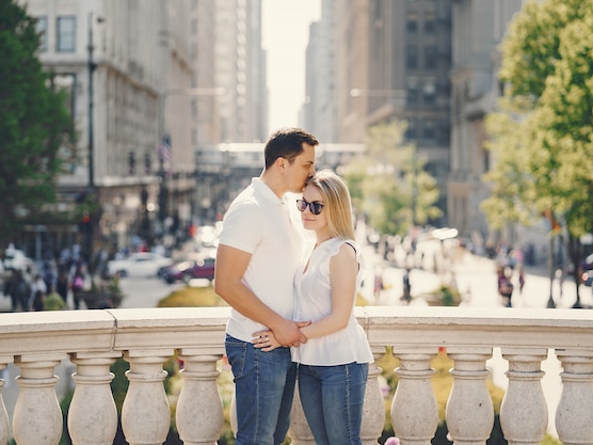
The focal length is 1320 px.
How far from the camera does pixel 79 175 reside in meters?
68.2

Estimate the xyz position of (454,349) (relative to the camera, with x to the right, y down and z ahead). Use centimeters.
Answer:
(90, 72, 752)

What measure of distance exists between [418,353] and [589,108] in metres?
25.4

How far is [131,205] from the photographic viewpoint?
76360 millimetres

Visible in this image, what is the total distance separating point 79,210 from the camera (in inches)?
1615

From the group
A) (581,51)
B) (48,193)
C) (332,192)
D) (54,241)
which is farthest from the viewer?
(54,241)

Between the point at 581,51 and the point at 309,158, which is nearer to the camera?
the point at 309,158

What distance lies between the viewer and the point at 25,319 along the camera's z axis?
23.8 ft

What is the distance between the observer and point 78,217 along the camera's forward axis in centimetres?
4071

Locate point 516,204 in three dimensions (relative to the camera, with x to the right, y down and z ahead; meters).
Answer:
(8.18, -0.67, 49.04)

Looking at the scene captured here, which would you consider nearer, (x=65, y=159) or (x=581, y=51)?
(x=581, y=51)

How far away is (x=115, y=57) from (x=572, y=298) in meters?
37.0

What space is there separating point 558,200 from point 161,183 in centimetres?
4545

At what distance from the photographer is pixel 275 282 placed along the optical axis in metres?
6.96

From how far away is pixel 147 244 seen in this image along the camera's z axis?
7461cm

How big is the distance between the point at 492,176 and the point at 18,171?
19514mm

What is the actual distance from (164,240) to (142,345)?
7251 cm

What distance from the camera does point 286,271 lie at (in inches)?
274

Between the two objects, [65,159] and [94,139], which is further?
[94,139]

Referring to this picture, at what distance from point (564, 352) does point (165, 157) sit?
2656 inches

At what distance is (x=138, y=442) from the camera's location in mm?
7292

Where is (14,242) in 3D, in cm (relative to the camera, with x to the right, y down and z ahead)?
(-1297, 93, 6067)

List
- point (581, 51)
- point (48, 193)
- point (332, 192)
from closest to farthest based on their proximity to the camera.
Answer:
1. point (332, 192)
2. point (581, 51)
3. point (48, 193)
